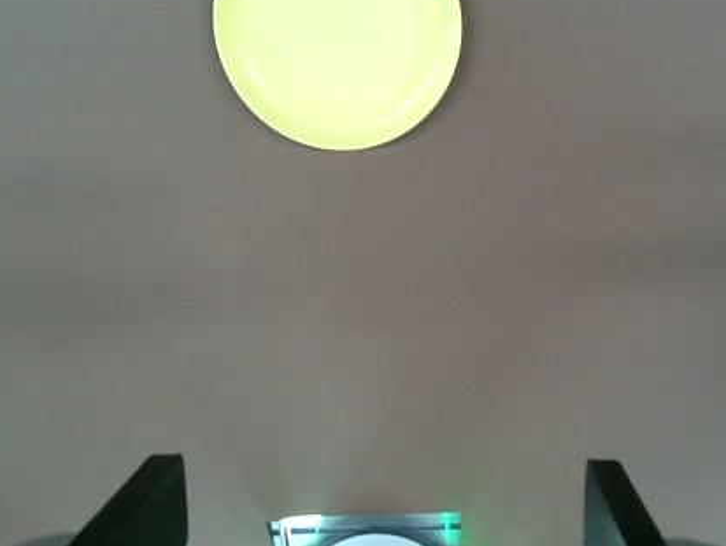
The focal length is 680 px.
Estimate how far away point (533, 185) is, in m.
0.564
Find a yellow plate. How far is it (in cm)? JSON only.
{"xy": [337, 2], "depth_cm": 51.2}
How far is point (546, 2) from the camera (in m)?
0.514
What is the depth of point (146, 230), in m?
0.578
